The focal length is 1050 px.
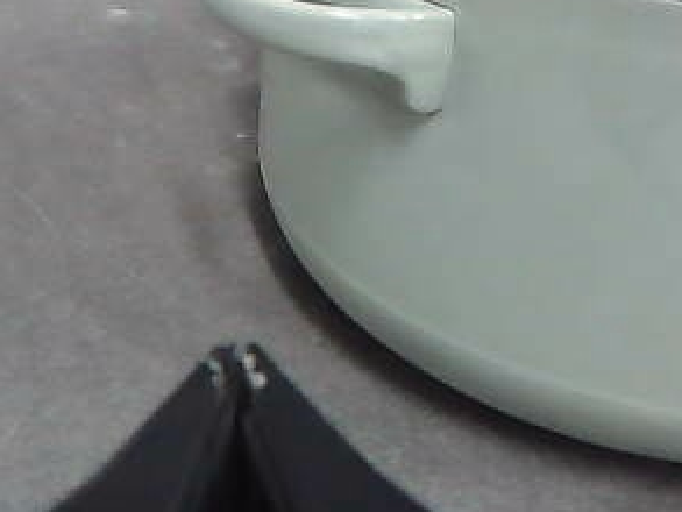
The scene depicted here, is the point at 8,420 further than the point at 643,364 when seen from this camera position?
Yes

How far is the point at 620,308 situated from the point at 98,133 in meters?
0.244

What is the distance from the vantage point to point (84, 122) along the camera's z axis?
1.389 feet

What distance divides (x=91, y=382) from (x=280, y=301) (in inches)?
2.60

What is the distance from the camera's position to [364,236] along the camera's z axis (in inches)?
10.87

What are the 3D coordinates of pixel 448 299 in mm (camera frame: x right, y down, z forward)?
(26, 10, 263)

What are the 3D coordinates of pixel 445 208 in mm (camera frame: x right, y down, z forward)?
(24, -11, 249)

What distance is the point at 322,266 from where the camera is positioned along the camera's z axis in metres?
0.303

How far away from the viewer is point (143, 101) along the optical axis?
0.440m

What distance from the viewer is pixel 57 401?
0.296 metres

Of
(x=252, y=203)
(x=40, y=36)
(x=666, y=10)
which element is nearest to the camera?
(x=666, y=10)

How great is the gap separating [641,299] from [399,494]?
0.154 meters

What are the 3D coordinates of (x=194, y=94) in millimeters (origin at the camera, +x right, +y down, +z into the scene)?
(-62, -69, 444)

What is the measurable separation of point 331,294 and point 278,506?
21.3 centimetres

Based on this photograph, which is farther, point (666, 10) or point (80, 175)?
point (80, 175)

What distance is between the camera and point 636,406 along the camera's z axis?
0.256 meters

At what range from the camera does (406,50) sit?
0.225 m

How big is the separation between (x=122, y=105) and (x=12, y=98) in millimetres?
48

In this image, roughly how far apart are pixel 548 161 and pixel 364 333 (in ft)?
0.366

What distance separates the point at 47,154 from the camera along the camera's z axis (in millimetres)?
402

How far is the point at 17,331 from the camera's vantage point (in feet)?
1.044

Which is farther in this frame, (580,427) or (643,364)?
(580,427)

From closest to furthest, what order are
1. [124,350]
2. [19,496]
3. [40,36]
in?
[19,496], [124,350], [40,36]
